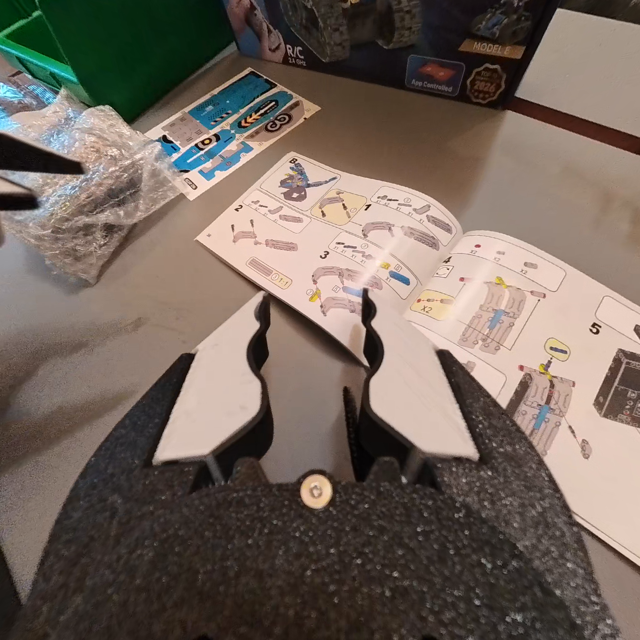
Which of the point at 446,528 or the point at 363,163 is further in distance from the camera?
the point at 363,163

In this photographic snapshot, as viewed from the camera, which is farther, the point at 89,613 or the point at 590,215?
the point at 590,215

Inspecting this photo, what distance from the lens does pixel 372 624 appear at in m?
0.04

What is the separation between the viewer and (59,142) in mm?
223

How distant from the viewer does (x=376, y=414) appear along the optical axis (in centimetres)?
7.1

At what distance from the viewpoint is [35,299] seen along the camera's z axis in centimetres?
22.9

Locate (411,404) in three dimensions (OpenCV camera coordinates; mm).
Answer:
(25, 23, 73)

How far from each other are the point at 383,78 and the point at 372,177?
131mm

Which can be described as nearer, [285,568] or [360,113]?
[285,568]

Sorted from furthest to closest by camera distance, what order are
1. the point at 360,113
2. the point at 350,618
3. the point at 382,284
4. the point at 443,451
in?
the point at 360,113 > the point at 382,284 > the point at 443,451 > the point at 350,618

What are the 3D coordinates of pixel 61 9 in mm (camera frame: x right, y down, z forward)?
(-217, -260, 225)

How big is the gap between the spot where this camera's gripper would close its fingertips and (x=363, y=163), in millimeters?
164

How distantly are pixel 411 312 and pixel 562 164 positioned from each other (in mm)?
187

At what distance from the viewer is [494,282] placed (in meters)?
0.17

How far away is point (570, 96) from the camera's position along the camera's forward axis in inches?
9.66

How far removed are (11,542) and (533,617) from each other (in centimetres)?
26.3

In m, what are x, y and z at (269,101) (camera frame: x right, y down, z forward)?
(-0.056, -0.242, 0.297)

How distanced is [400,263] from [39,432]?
0.27m

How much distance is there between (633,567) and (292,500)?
18.8cm

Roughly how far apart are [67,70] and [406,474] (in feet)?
1.47

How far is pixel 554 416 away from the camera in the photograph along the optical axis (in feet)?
0.48

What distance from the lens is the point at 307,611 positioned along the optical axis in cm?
3.8

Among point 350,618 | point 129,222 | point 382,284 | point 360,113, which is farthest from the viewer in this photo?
point 360,113

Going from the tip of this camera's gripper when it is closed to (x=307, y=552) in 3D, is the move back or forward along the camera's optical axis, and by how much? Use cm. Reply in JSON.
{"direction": "back", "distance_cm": 10.8}

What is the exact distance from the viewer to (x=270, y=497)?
5.1 centimetres

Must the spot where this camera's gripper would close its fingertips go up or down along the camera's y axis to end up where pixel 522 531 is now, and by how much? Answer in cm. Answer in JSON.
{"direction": "down", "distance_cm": 5.4}

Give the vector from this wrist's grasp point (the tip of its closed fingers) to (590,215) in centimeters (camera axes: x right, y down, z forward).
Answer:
(20.0, -6.2, 4.6)
